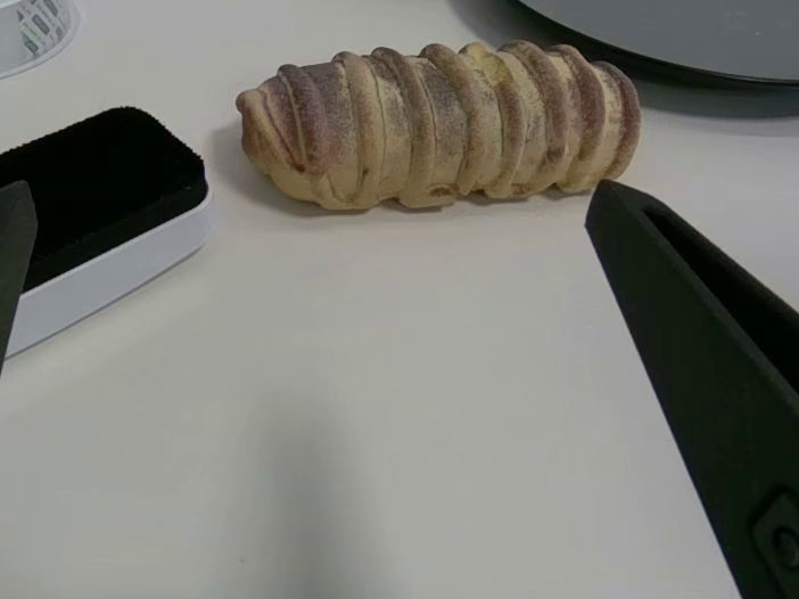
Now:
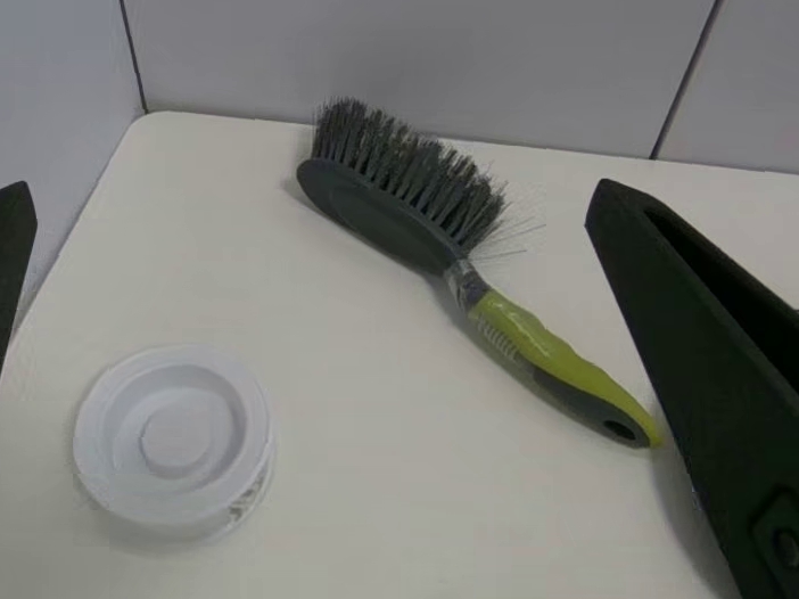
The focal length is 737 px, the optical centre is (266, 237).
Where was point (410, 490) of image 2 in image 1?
[218, 29]
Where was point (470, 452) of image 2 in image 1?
[277, 7]
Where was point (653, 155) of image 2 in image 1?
out of view
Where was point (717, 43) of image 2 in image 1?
out of view
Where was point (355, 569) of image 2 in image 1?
[163, 77]
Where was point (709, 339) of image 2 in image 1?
on the gripper
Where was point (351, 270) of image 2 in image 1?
out of view
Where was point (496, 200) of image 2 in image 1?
out of view
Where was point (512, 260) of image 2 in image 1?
out of view
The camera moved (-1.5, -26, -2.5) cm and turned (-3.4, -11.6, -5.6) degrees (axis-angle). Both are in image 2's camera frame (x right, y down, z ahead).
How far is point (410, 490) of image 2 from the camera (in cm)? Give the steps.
In image 1: (218, 29)
Lens distortion: small
With the camera's turn undone = (218, 29) rotated by (3.4, 11.6, 5.6) degrees = (392, -18)
Parallax in y = -18 - 490 = -508 px
Pixels from centre = -18 - 237 = -255 px
Depth = (focal length * move down - pixels from centre * move ahead) / parallax = (737 * (-26) - (-255) * (-2.5)) / (-508) = (-19162 - 637.5) / (-508) = -19799.5 / (-508) = 39.0 cm
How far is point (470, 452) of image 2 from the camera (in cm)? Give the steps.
In image 1: (277, 7)
Lens distortion: small
With the camera's turn undone = (277, 7) rotated by (3.4, 11.6, 5.6) degrees = (456, -39)
Parallax in y = -39 - 452 = -491 px
Pixels from centre = -39 - 237 = -276 px
Depth = (focal length * move down - pixels from centre * move ahead) / parallax = (737 * (-26) - (-276) * (-2.5)) / (-491) = (-19162 - 690) / (-491) = -19852 / (-491) = 40.4 cm
